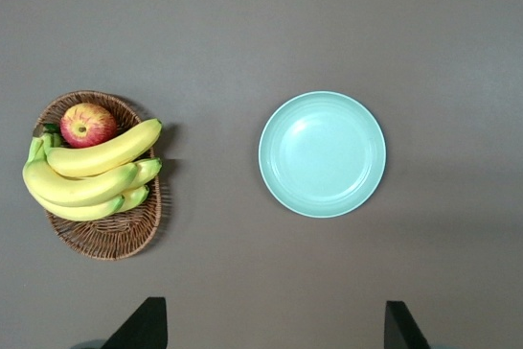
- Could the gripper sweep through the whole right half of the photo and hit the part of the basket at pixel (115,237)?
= no
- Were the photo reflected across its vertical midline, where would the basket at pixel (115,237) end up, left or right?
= right
